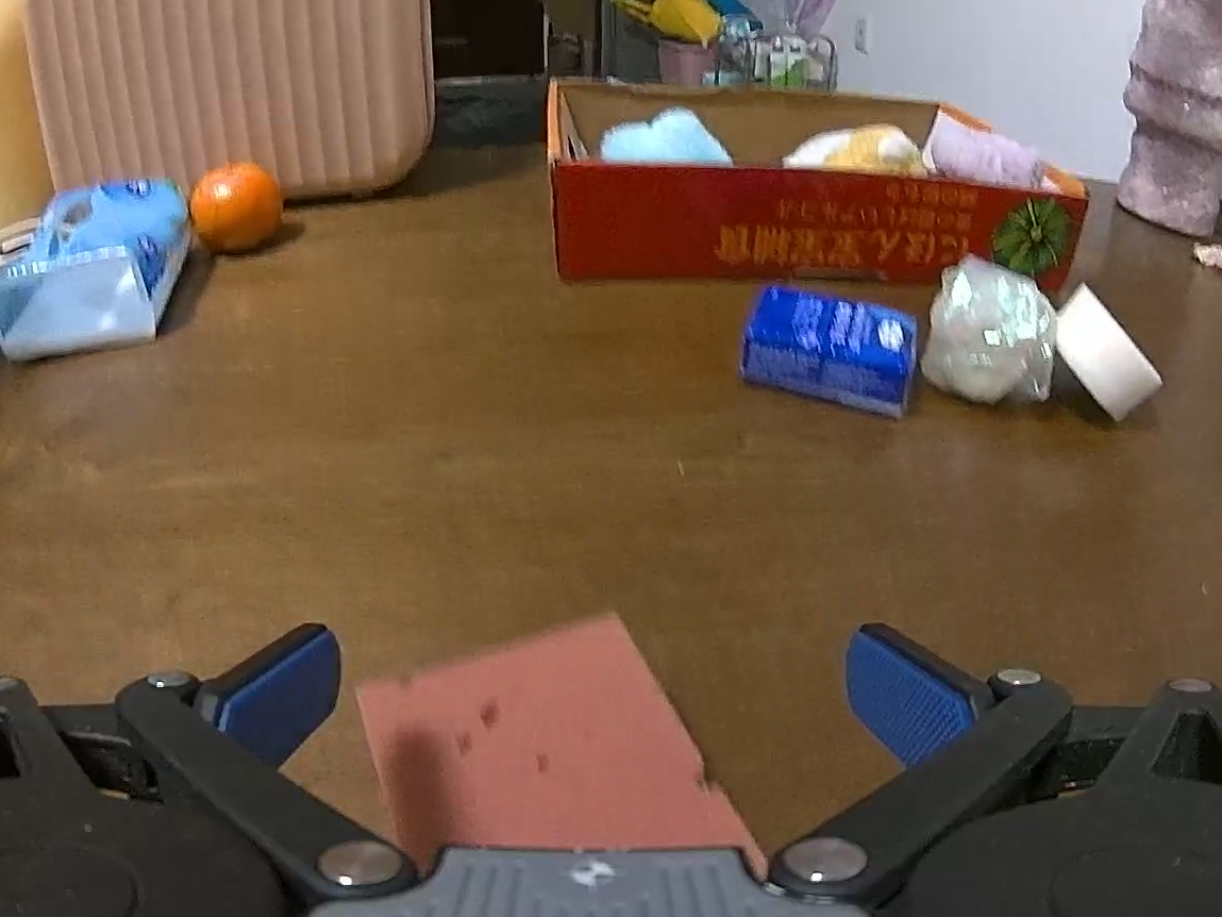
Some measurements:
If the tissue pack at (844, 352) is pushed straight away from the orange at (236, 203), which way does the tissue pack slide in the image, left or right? right
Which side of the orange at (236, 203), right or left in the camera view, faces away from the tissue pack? left
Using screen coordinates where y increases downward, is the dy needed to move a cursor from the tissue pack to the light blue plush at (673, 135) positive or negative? negative
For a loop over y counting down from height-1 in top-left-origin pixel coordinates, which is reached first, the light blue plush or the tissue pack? the tissue pack
